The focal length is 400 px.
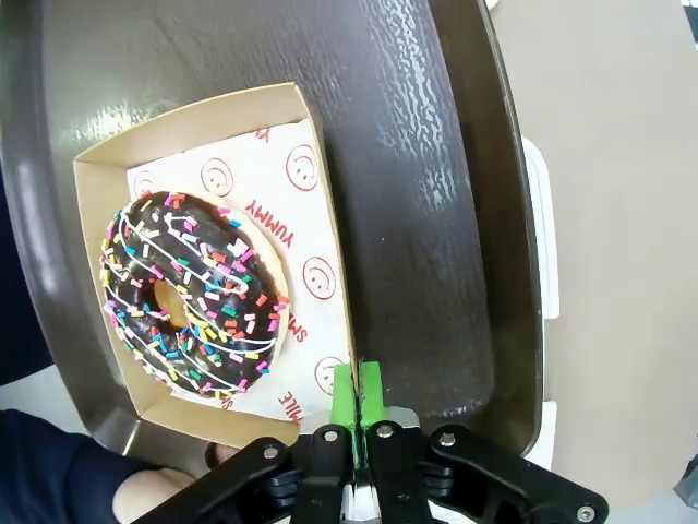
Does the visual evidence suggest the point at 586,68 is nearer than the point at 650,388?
Yes

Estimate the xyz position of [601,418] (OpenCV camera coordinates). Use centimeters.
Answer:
(30.3, 18.1, 37.8)

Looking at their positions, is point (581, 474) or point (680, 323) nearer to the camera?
point (680, 323)

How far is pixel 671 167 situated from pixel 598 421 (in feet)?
0.989

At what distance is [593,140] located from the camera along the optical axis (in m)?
0.321

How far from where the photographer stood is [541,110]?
1.073 ft

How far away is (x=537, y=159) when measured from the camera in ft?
1.034

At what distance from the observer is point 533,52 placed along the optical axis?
1.033 ft

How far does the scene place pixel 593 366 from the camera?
1.207 ft

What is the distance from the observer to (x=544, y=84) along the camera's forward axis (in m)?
0.320

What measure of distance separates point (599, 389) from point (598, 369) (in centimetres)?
2.7

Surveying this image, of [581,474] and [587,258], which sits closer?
[587,258]

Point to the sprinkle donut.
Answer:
[191, 295]

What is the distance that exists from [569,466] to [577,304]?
0.222m

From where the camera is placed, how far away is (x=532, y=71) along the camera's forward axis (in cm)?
32.0

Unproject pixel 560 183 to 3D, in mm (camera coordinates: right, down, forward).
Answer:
(205, -80, 339)

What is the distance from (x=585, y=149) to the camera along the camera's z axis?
1.067ft

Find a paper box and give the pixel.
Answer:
(185, 137)

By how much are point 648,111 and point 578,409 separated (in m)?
0.337
